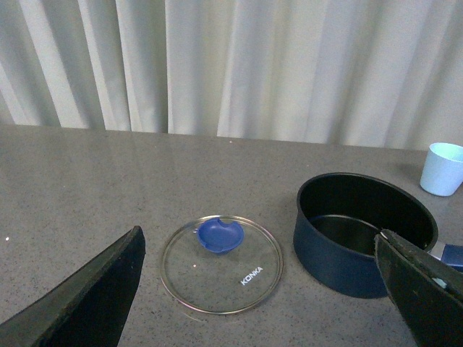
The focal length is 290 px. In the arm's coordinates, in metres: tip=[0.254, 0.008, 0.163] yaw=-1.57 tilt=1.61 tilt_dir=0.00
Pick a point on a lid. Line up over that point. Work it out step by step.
Lid: pixel (221, 263)
Where the gripper would land: below the image
Offset right in the image ≈ -0.014 m
Offset up in the image ≈ 0.217 m
Image right, in the arm's axes = (cos(yaw), sin(yaw)) = (cos(-1.57), sin(-1.57)) = (0.001, -1.000)
Image up, in the arm's axes = (-sin(yaw), cos(yaw)) = (1.000, 0.001)
Move = offset right × image right + offset up × image up = -0.014 × (0.001, -1.000) + 0.217 × (1.000, 0.001) = (0.217, 0.014) m
New position = tip + move = (0.254, 0.008) + (0.217, 0.014) = (0.471, 0.022) m
Distance to move = √(0.217² + 0.014²) = 0.217 m
Already lined up (within 0.02 m)? 0.217 ≥ 0.02, so no
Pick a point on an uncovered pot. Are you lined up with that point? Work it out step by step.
Uncovered pot: pixel (341, 254)
Where the gripper would land: below the image
Offset right in the image ≈ 0.121 m
Offset up in the image ≈ 0.164 m
Image right, in the arm's axes = (cos(yaw), sin(yaw)) = (cos(-1.57), sin(-1.57)) = (0.001, -1.000)
Image up, in the arm's axes = (-sin(yaw), cos(yaw)) = (1.000, 0.001)
Move = offset right × image right + offset up × image up = 0.121 × (0.001, -1.000) + 0.164 × (1.000, 0.001) = (0.164, -0.121) m
New position = tip + move = (0.254, 0.008) + (0.164, -0.121) = (0.418, -0.113) m
Distance to move = √(0.164² + (-0.121)²) = 0.204 m
Lined up (within 0.02 m)? 0.204 ≥ 0.02, so no
